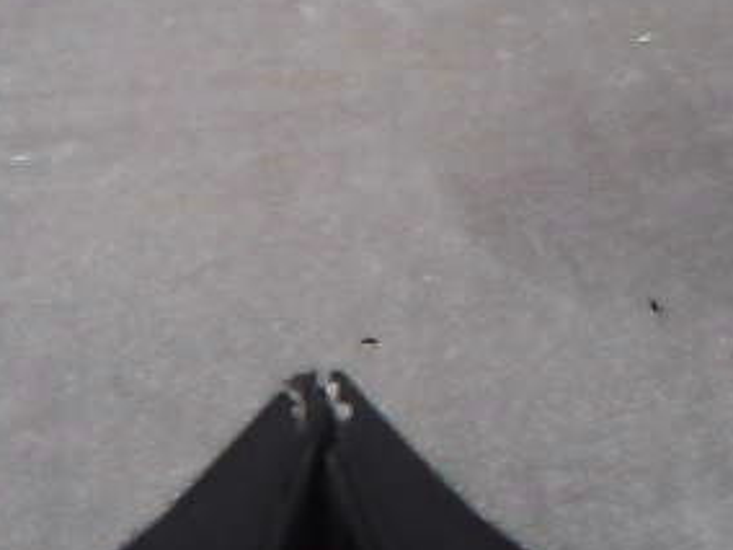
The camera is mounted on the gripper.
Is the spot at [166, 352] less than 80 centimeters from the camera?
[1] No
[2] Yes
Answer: [2]
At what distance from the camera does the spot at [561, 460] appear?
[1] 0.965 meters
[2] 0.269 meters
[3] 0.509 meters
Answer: [2]
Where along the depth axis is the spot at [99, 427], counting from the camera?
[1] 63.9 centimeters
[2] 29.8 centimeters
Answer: [2]
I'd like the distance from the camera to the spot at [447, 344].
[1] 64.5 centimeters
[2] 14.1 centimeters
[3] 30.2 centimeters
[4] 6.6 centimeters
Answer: [3]
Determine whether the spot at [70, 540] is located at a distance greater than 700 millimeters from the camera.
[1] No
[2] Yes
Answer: [1]
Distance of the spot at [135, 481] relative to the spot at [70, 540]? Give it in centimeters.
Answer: 2.0 centimeters
